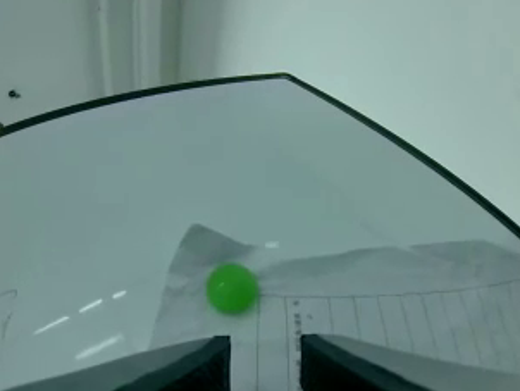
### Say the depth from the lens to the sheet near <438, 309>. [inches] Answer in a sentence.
Relative to the camera, the sheet near <438, 309> sits at a depth of 5.9 in.

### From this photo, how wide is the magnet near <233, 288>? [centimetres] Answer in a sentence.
Side to side, the width of the magnet near <233, 288> is about 3.1 cm.

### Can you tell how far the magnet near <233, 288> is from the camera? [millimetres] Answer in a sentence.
The camera sees the magnet near <233, 288> at a depth of 145 mm.

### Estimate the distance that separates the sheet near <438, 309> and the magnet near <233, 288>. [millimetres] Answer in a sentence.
The 3D distance between the sheet near <438, 309> and the magnet near <233, 288> comes to 136 mm.

